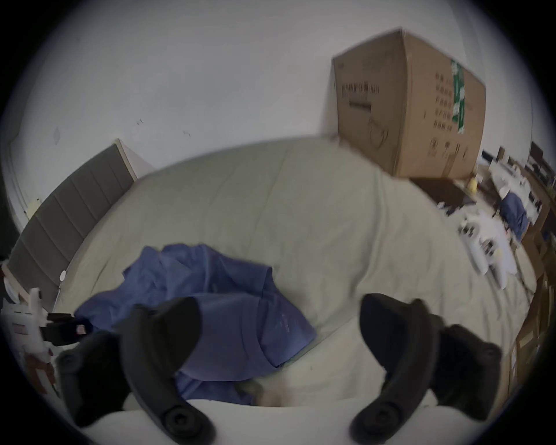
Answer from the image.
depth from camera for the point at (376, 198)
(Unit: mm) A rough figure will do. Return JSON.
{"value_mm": 362}

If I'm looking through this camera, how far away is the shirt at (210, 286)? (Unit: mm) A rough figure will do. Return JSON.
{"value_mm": 233}

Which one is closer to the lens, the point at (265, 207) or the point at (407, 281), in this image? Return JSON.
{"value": "point at (407, 281)"}

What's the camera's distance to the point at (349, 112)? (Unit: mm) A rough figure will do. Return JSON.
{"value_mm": 646}

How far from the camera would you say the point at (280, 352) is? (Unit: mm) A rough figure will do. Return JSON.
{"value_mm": 152}

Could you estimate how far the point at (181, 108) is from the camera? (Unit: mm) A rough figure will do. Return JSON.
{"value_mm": 717}

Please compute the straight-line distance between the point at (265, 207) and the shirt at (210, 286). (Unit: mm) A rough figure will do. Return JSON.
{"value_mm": 223}

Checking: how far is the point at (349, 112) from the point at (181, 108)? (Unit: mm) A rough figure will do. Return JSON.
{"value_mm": 942}

